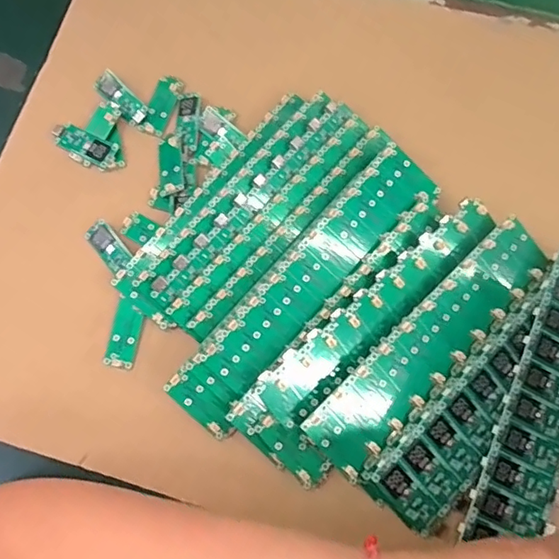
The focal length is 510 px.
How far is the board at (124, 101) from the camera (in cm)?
39.2
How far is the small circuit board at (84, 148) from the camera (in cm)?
38.1
